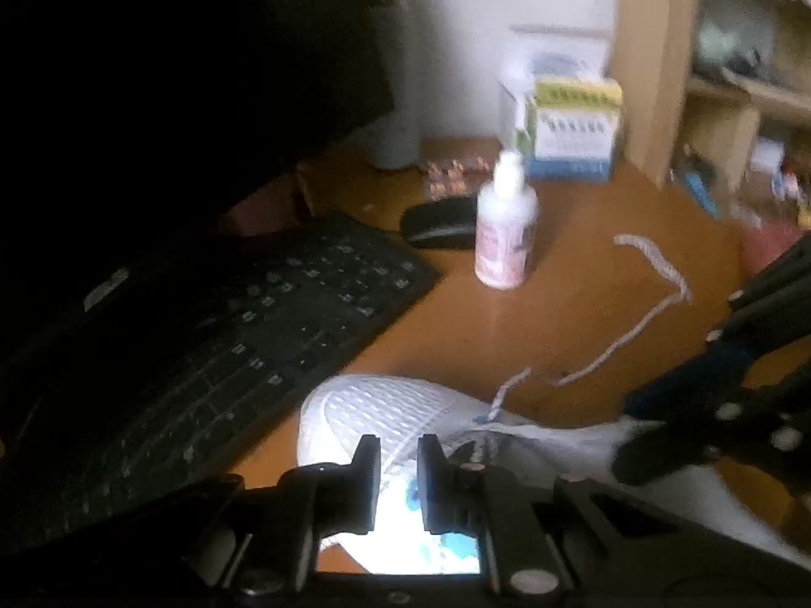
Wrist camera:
[request] When a scanner sweeps this picture from top to bottom, does it reach the white shoe earlier than the small white bottle at (507, 205)?
[reply] no
[request] Going from the bottom of the image toward the top, which do you get to later: the white shoe or the small white bottle at (507, 205)?
[reply] the small white bottle
